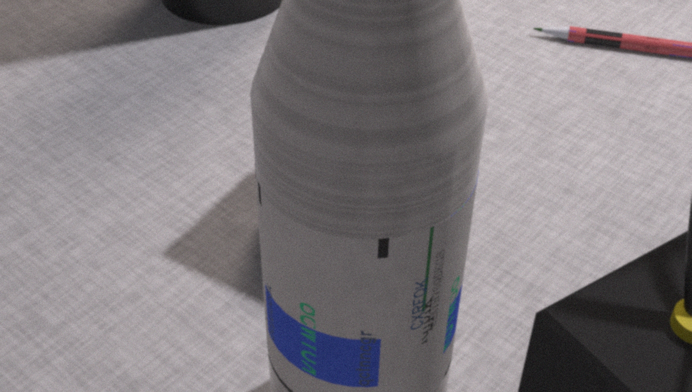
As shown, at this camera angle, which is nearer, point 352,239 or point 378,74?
point 378,74

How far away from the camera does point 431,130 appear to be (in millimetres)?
207

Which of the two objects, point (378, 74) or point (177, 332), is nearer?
point (378, 74)

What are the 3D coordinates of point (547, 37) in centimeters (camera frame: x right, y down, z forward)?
(11.3, -8.9, 50.9)

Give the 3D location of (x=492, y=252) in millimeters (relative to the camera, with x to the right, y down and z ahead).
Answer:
(62, 24, 382)

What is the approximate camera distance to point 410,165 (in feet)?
0.684

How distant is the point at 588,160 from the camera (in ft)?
1.405

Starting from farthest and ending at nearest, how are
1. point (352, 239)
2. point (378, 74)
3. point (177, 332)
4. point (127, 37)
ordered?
1. point (127, 37)
2. point (177, 332)
3. point (352, 239)
4. point (378, 74)

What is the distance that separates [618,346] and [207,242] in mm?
181

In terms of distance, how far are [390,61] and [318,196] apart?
0.126 ft

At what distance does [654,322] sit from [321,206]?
124 mm

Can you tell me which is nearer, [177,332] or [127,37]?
[177,332]

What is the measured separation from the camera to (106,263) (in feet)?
1.227

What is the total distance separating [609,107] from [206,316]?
23.6cm

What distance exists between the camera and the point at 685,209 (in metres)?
0.403

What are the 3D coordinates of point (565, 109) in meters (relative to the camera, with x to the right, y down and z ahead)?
(0.111, -0.043, 0.458)

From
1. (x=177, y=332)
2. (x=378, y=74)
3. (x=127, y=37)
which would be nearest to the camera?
(x=378, y=74)

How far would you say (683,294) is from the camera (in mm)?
289

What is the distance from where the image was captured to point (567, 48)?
501mm

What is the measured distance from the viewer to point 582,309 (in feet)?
0.930

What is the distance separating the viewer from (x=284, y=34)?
20.8 centimetres

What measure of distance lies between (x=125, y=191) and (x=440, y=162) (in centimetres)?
23.0

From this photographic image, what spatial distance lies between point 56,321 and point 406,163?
0.650 feet
